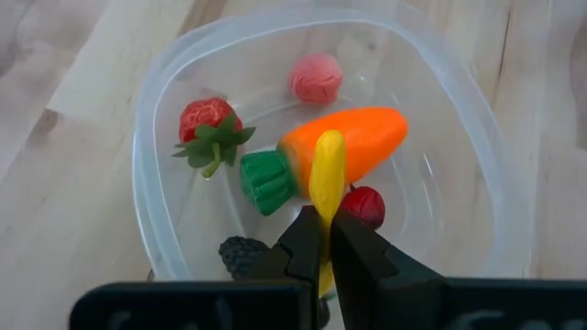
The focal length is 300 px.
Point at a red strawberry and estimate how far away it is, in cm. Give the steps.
Location: (204, 121)
Edges: (179, 128), (226, 101)
Span in the image = sqrt((226 - 179)**2 + (128 - 101)**2) = 54 px
Physical span ~ 2.7 cm
Distance = focal length * physical span / span in the image = 300 * 2.7 / 54 = 15.0 cm
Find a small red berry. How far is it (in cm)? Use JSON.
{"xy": [364, 205], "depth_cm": 16.5}
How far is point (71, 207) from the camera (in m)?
0.168
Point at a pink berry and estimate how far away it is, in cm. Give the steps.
Location: (315, 77)
Edges: (289, 79), (342, 79)
Span in the image = 342 - 289 = 53 px
Physical span ~ 3.2 cm
Distance = focal length * physical span / span in the image = 300 * 3.2 / 53 = 18.1 cm
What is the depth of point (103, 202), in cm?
17.2
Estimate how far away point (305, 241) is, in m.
0.076
